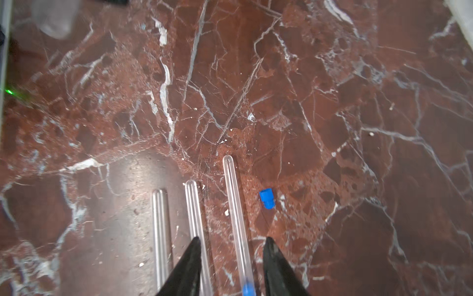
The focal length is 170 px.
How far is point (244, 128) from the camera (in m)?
0.230
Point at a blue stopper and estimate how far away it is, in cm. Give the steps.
Position in the image: (266, 195)
Opposite edges: (264, 189), (270, 208)
Size in the image = √((270 − 264)² + (208 − 189)²) = 20 px
Real size ≈ 2.3 cm
Distance = focal length × real size / size in the image = 170 × 2.3 / 20 = 19.5 cm
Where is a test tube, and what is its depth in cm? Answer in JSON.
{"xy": [244, 261], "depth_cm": 19.3}
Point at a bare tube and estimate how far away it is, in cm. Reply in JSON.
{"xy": [161, 230], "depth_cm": 20.4}
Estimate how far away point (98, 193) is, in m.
0.213
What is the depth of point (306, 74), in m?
0.247
